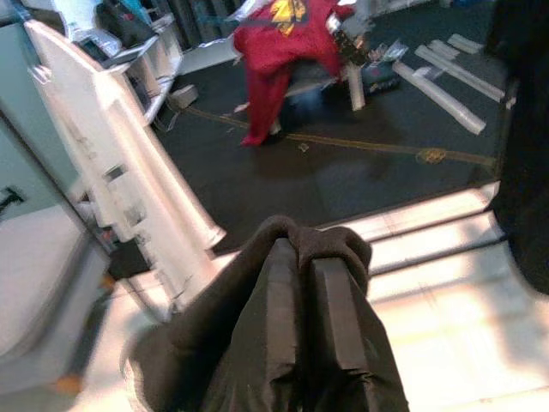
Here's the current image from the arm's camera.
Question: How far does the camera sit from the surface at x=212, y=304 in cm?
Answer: 10.5

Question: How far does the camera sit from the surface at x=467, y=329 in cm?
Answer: 79.3

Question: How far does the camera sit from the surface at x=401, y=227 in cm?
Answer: 108.5

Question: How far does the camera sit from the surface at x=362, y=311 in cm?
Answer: 6.9

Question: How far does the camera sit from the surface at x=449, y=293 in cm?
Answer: 87.1

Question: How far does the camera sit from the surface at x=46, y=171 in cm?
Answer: 51.5

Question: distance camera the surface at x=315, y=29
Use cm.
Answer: 143.7

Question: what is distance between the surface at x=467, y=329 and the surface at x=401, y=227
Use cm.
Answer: 36.4

